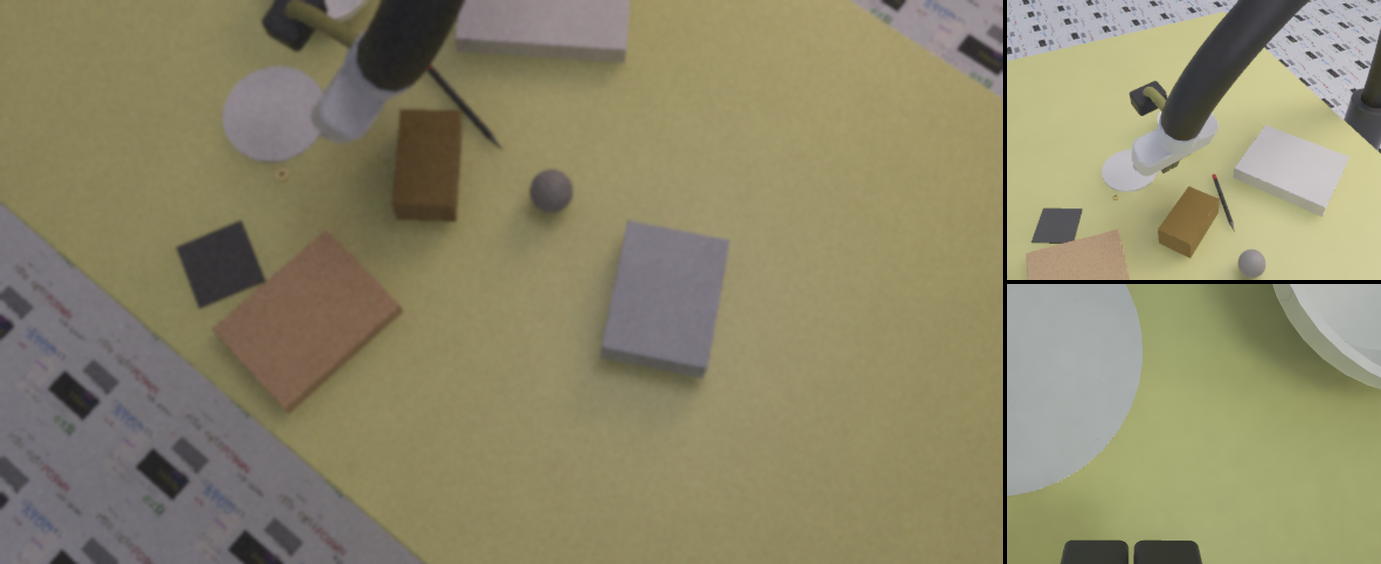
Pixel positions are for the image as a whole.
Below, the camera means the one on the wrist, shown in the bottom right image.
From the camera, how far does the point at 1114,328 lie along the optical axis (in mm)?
175

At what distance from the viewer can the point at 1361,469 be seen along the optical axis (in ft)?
0.630

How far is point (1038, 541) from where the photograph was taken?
163 mm

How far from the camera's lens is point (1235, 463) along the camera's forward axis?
182 millimetres

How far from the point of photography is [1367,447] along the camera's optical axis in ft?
0.635

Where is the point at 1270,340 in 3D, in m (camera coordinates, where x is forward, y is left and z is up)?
(0.191, -0.027, 0.030)

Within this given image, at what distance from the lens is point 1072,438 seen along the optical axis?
0.545 ft

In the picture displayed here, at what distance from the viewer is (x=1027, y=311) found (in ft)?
0.554

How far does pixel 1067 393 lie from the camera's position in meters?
0.168

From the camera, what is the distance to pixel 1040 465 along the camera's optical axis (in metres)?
0.162

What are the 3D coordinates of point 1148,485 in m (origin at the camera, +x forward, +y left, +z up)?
(0.174, 0.015, -0.021)
